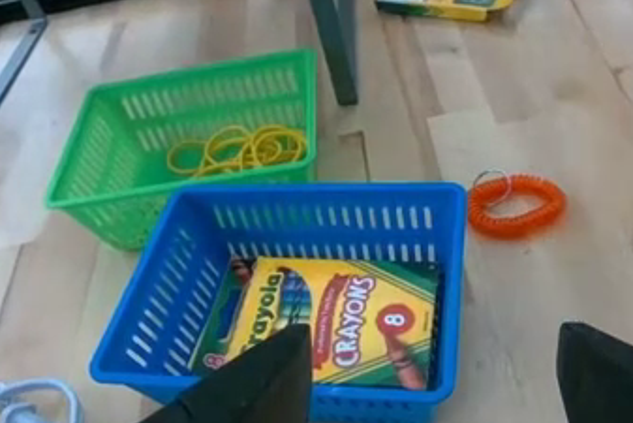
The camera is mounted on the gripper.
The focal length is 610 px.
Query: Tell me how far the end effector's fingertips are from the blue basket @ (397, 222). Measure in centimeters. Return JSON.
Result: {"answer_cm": 19.9}
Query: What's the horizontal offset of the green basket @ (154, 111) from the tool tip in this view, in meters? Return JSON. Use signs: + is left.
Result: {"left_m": 0.165}
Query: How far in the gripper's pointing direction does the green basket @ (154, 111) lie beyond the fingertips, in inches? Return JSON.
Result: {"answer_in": 12.4}
